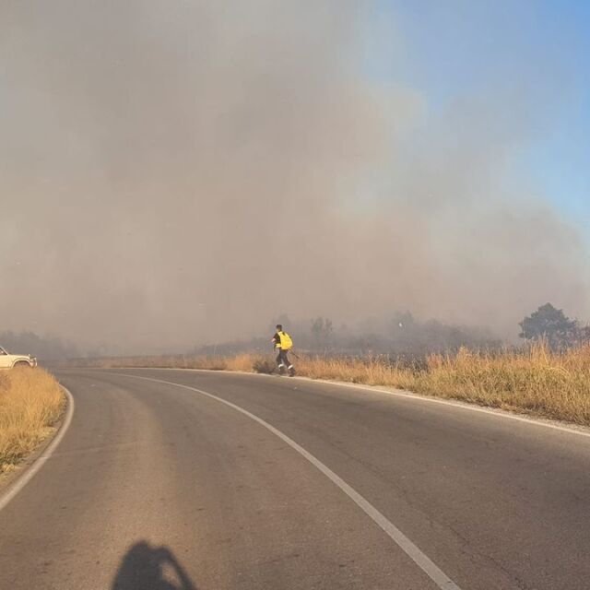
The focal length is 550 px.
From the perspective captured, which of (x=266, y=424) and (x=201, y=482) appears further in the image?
(x=266, y=424)

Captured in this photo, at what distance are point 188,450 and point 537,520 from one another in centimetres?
538

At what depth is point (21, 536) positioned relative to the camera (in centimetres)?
513

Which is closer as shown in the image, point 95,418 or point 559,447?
point 559,447

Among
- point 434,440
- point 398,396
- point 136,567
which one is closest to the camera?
point 136,567

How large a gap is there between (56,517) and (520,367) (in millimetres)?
10156

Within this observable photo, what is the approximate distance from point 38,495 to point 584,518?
590 centimetres

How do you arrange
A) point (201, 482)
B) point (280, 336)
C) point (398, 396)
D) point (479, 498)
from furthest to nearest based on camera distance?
point (280, 336) > point (398, 396) > point (201, 482) > point (479, 498)

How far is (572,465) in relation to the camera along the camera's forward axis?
619 cm

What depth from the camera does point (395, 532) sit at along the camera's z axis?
14.9 feet

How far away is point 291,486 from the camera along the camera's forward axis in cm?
610

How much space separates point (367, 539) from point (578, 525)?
5.71 feet

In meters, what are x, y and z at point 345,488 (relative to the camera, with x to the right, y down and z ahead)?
(0.54, 2.07, 5.89)

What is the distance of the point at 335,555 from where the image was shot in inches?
163

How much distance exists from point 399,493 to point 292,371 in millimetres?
16462

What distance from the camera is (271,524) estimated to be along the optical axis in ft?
16.1

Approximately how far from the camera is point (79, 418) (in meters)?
13.6

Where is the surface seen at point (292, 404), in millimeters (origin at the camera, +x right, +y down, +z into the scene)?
(-55, 2613, 13117)

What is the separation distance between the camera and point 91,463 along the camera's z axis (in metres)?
8.14

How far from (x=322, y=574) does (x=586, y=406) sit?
272 inches

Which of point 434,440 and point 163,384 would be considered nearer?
point 434,440

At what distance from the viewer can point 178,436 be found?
9820mm

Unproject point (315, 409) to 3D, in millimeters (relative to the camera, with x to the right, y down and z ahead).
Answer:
(450, 2492, 11906)
